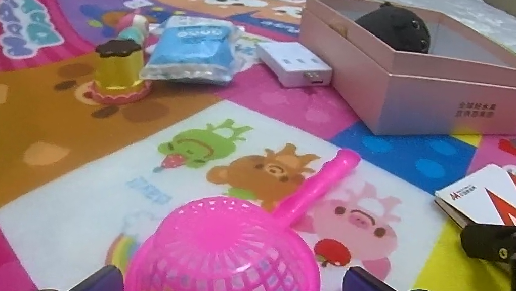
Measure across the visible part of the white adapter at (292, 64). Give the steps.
Real size ≈ 5.8 cm
Opposite edges: (265, 64), (327, 64)
Size in pixels = 327 - 265 = 62 px
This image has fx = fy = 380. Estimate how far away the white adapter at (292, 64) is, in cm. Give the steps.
Depth = focal length * real size / size in pixels = 380 * 5.8 / 62 = 35.5 cm
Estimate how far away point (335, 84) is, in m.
0.33
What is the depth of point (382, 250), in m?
0.18
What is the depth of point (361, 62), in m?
0.28
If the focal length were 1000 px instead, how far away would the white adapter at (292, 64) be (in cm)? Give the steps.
Depth = focal length * real size / size in pixels = 1000 * 5.8 / 62 = 93.5 cm
